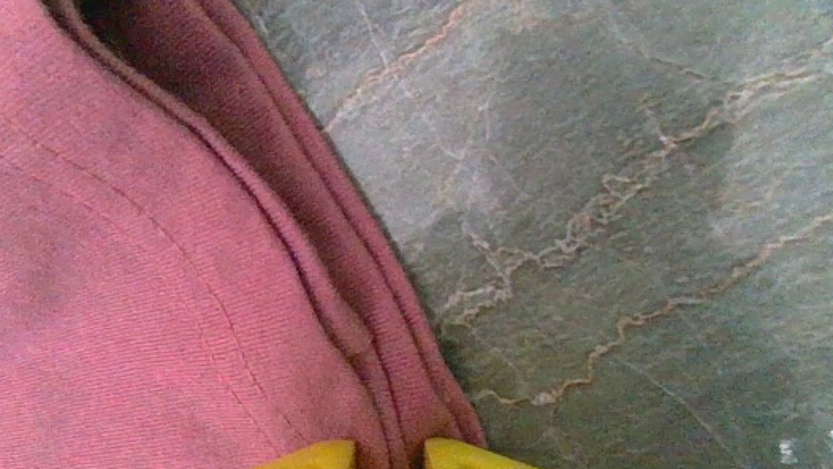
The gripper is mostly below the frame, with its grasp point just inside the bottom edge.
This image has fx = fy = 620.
> Which way is the smooth maroon cloth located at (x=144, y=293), left or right of the gripper jaws?
left
> how about the smooth maroon cloth, up or down from the gripper axis in the gripper cam?
up
> How far does the hand need to go straight ahead to be even with the smooth maroon cloth? [millimetres]
16
